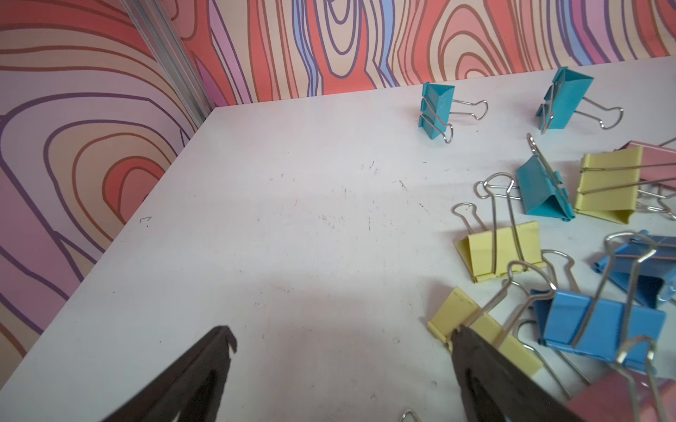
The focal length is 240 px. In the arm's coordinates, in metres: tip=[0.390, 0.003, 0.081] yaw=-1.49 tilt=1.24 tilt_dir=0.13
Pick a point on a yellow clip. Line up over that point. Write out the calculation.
Yellow clip: pixel (611, 170)
Where the gripper would land: (354, 379)
Gap right in the image ≈ 0.211 m
Gap up in the image ≈ 0.119 m
Image right, in the arm's axes = (cos(yaw), sin(yaw)) = (cos(-1.49), sin(-1.49)) = (0.081, -0.997)
Image up, in the arm's axes = (-sin(yaw), cos(yaw)) = (0.997, 0.081)
Move = gap right × image right + gap up × image up = 0.211 × (0.081, -0.997) + 0.119 × (0.997, 0.081) = (0.136, -0.201) m
New position = tip + move = (0.390, 0.003) + (0.136, -0.201) = (0.526, -0.198) m
Distance to move = √(0.136² + (-0.201)²) = 0.243 m
Lined up before moving (within 0.02 m)? 0.243 ≥ 0.02, so no
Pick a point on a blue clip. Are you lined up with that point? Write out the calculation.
Blue clip: pixel (545, 199)
Where the gripper would land: (354, 379)
Gap right in the image ≈ 0.165 m
Gap up in the image ≈ 0.110 m
Image right, in the arm's axes = (cos(yaw), sin(yaw)) = (cos(-1.49), sin(-1.49)) = (0.081, -0.997)
Image up, in the arm's axes = (-sin(yaw), cos(yaw)) = (0.997, 0.081)
Move = gap right × image right + gap up × image up = 0.165 × (0.081, -0.997) + 0.110 × (0.997, 0.081) = (0.123, -0.156) m
New position = tip + move = (0.390, 0.003) + (0.123, -0.156) = (0.513, -0.153) m
Distance to move = √(0.123² + (-0.156)²) = 0.199 m
Lined up (within 0.02 m)? 0.199 ≥ 0.02, so no
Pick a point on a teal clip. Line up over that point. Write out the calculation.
Teal clip: pixel (564, 95)
Where the gripper would land: (354, 379)
Gap right in the image ≈ 0.226 m
Gap up in the image ≈ 0.211 m
Image right, in the arm's axes = (cos(yaw), sin(yaw)) = (cos(-1.49), sin(-1.49)) = (0.081, -0.997)
Image up, in the arm's axes = (-sin(yaw), cos(yaw)) = (0.997, 0.081)
Move = gap right × image right + gap up × image up = 0.226 × (0.081, -0.997) + 0.211 × (0.997, 0.081) = (0.229, -0.208) m
New position = tip + move = (0.390, 0.003) + (0.229, -0.208) = (0.619, -0.205) m
Distance to move = √(0.229² + (-0.208)²) = 0.309 m
Lined up before moving (within 0.02 m)? 0.309 ≥ 0.02, so no
